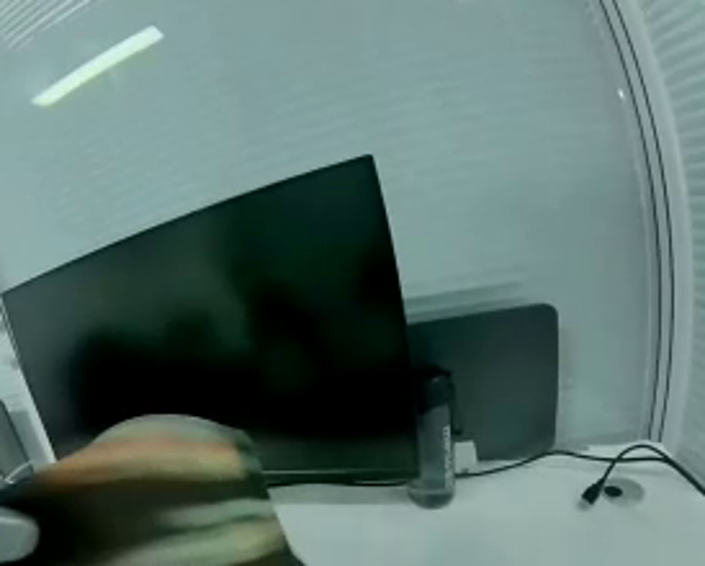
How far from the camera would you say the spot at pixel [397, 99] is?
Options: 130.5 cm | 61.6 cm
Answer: 61.6 cm
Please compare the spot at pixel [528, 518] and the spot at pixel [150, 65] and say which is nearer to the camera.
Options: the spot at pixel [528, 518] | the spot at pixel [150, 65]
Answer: the spot at pixel [528, 518]
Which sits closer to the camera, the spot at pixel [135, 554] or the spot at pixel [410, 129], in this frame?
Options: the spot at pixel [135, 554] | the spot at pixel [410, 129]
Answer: the spot at pixel [135, 554]
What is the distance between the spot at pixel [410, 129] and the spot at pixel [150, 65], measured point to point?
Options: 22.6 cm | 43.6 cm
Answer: 43.6 cm
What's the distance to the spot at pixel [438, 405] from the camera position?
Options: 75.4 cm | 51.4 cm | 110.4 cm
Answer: 51.4 cm
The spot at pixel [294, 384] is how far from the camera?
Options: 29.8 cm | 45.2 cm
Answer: 45.2 cm
